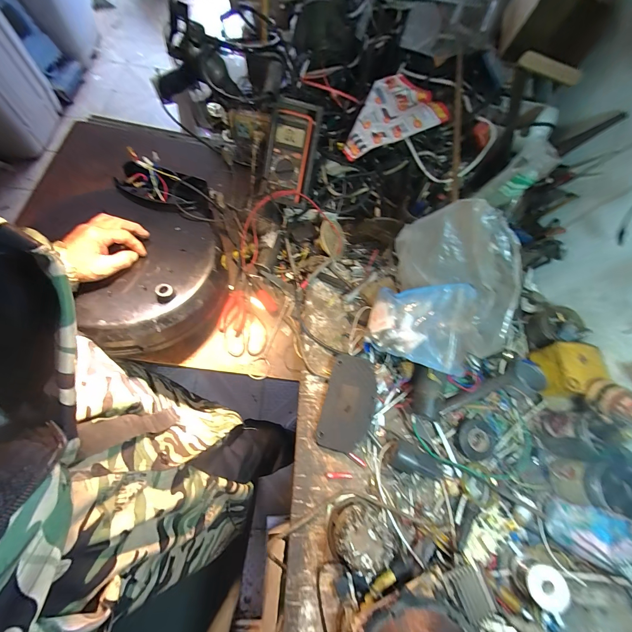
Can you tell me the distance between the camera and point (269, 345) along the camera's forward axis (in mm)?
624

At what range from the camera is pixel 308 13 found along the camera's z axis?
51.7 cm

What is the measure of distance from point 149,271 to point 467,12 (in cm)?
79.3

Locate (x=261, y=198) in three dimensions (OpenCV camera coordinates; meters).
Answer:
(-0.119, -0.256, 0.645)

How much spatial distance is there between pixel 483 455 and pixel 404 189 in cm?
56.2

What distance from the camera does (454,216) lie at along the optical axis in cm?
45.0

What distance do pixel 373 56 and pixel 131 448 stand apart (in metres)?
0.803

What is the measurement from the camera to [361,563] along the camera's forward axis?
0.423 metres

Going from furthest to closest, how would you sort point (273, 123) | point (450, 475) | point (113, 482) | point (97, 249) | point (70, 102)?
point (70, 102)
point (273, 123)
point (450, 475)
point (97, 249)
point (113, 482)

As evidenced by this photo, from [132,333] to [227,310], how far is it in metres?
0.191

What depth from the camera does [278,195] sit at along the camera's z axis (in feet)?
2.119

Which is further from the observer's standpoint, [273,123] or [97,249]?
[273,123]

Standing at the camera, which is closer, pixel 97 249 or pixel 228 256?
pixel 97 249

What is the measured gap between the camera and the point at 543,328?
0.605 m

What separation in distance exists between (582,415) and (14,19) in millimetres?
2844

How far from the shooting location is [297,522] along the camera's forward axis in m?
0.479

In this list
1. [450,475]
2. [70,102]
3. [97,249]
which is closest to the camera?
[97,249]

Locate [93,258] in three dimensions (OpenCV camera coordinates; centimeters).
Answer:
(-34.7, -8.9, 46.2)

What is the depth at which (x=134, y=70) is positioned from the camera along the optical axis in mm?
1635

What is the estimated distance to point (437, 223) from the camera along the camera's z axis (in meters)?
0.490

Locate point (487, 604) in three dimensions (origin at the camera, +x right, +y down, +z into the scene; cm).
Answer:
(24.8, 41.7, 42.8)

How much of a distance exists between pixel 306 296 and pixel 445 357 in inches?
12.15

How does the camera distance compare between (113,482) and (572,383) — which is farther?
(572,383)
